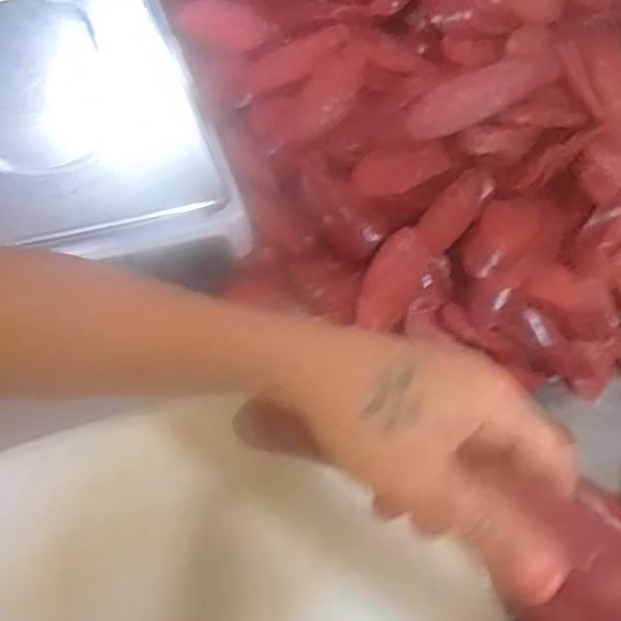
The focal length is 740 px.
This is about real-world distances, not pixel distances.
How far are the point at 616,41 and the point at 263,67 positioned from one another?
1.030 ft

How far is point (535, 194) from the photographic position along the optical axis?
0.558 m

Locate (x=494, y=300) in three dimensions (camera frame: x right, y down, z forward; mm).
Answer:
(129, -9, 538)

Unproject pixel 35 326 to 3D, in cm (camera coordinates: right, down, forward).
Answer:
(-12.8, 0.8, 33.6)

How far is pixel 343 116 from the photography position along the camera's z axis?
0.553 meters

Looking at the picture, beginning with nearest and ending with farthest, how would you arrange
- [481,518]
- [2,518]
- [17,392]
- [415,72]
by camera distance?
[481,518] → [17,392] → [2,518] → [415,72]

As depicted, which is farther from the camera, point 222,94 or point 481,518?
point 222,94

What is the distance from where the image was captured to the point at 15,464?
0.459 metres

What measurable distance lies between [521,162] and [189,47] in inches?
11.20

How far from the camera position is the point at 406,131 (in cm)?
55.4

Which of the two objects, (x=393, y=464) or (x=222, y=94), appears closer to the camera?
(x=393, y=464)

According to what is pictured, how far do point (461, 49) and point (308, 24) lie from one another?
122 millimetres

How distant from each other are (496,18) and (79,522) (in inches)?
18.50

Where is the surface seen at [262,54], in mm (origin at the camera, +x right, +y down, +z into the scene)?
(-38, -207, 576)

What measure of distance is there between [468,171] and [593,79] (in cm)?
15.4

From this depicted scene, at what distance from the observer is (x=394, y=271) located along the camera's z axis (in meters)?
0.542

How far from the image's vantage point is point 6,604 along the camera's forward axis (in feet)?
1.427

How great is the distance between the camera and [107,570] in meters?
0.451

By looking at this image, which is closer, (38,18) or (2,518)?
(2,518)

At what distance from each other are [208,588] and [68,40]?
431mm

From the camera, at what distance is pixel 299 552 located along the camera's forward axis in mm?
463

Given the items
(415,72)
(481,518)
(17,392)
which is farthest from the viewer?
(415,72)

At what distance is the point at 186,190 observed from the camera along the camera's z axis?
0.512 metres
